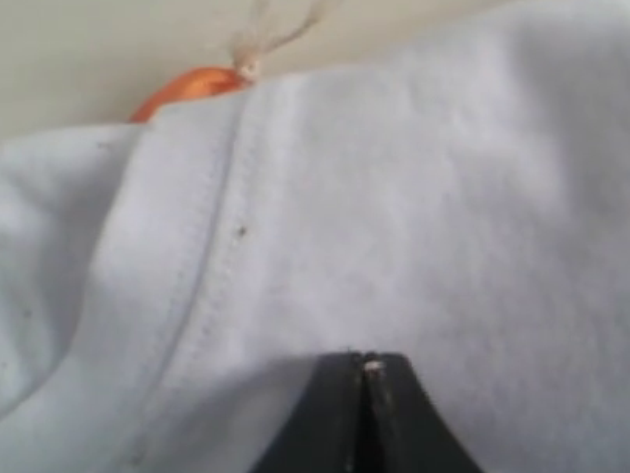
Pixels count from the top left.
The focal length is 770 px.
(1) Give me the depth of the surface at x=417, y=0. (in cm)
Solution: 15.1 cm
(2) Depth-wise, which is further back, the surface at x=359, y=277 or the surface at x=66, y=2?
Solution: the surface at x=66, y=2
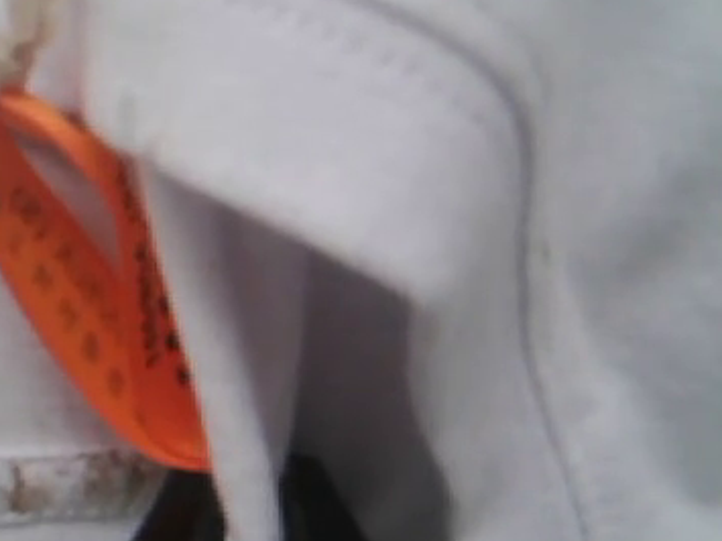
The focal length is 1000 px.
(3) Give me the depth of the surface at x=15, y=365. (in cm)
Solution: 11.9 cm
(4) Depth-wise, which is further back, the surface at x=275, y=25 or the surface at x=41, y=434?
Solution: the surface at x=41, y=434
